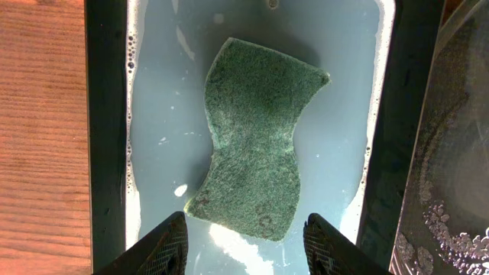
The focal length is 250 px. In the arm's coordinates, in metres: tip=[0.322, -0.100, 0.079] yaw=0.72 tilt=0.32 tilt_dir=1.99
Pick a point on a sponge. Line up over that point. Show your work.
Sponge: at (255, 137)
Going straight down, the gripper lands at: (236, 177)
Offset right in the image ≈ 0.012 m
Offset up in the image ≈ 0.026 m
Image right, in the arm's axes = (cos(yaw), sin(yaw)) = (cos(0.72), sin(0.72)) = (0.752, 0.659)
Image up, in the arm's axes = (-sin(yaw), cos(yaw)) = (-0.659, 0.752)
Move = offset right × image right + offset up × image up = 0.012 × (0.752, 0.659) + 0.026 × (-0.659, 0.752) = (-0.008, 0.027) m
New position = tip + move = (0.322, -0.100) + (-0.008, 0.027) = (0.314, -0.073) m
Distance to move = √((-0.008)² + 0.027²) = 0.028 m
Lined up to begin with (within 0.02 m)? 0.028 ≥ 0.02, so no
